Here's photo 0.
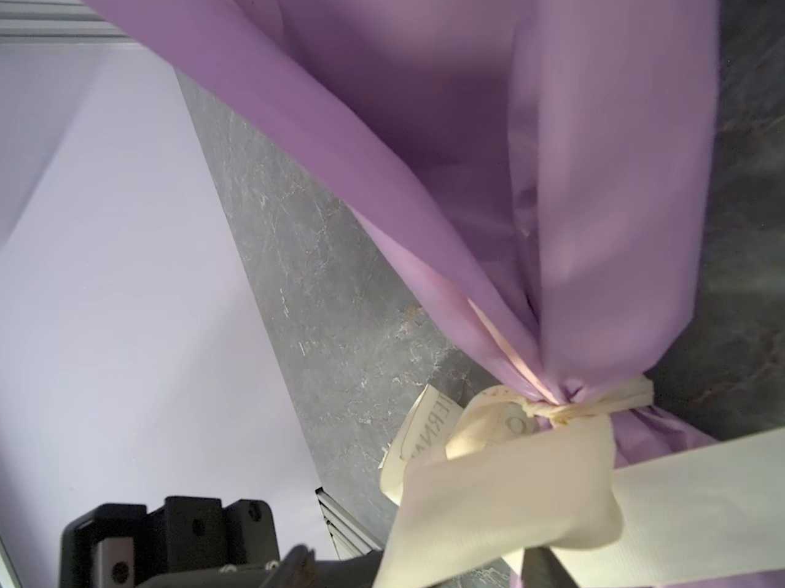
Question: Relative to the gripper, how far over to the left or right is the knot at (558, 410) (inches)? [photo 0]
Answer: 1.7 inches right, approximately.

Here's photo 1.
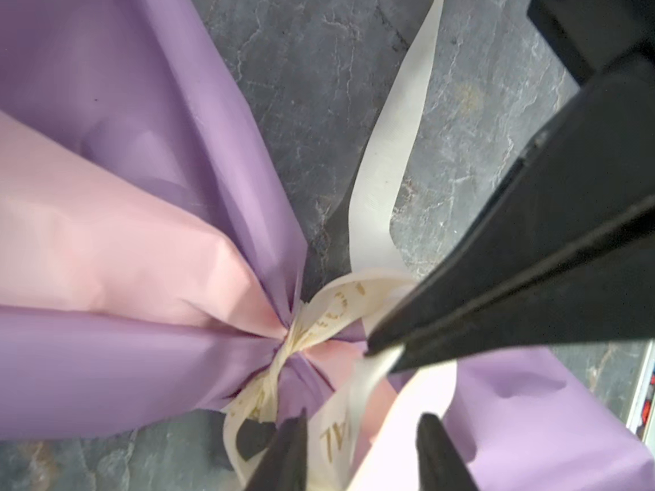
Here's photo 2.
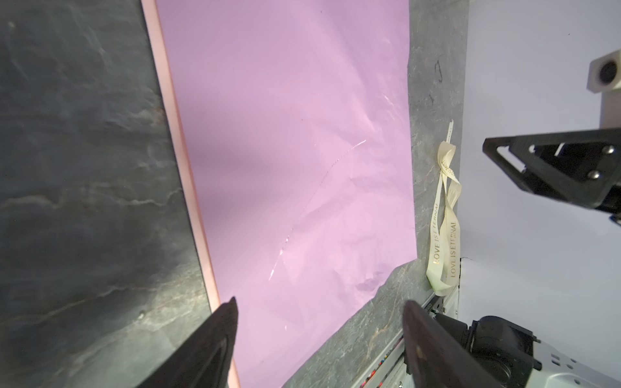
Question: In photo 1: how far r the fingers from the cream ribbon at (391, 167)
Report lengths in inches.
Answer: I'd put it at 5.7 inches.

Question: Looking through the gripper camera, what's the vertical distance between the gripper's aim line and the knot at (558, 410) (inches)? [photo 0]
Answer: Should be 0.5 inches up.

